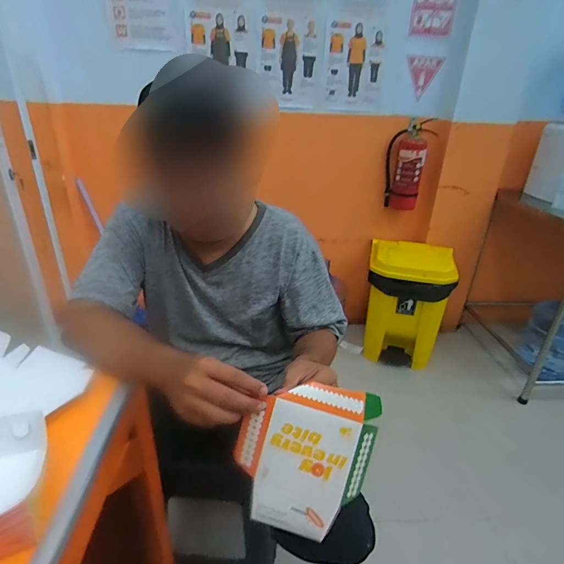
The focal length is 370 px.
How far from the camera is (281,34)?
4.954 feet

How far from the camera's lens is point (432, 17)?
1.57 metres

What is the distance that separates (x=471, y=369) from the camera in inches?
70.16

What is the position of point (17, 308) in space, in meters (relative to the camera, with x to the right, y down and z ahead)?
(-1.079, 0.106, 1.501)

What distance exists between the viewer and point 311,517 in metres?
0.44

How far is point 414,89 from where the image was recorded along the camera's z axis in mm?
1696

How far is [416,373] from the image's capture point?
1.81 metres

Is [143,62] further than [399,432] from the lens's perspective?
No

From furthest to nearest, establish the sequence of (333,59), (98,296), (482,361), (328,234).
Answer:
(328,234)
(482,361)
(333,59)
(98,296)

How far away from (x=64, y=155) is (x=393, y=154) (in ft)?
4.77

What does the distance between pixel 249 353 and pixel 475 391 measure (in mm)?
1435

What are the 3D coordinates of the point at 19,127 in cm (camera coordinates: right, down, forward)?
(-103.9, -61.0, 145.7)

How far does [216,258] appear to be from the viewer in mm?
700

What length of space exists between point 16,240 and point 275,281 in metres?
1.31

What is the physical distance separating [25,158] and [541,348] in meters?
2.39

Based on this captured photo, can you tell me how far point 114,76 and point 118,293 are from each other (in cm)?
136.3

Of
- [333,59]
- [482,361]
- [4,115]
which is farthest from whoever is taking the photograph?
[482,361]

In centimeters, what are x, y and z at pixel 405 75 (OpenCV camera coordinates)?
(55.7, -93.1, 166.1)

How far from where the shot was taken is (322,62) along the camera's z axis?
61.58 inches

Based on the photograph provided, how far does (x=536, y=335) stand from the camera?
1.70 m

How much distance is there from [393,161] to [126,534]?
1655mm

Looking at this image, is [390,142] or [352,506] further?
[390,142]

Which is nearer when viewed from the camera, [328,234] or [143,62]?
[143,62]
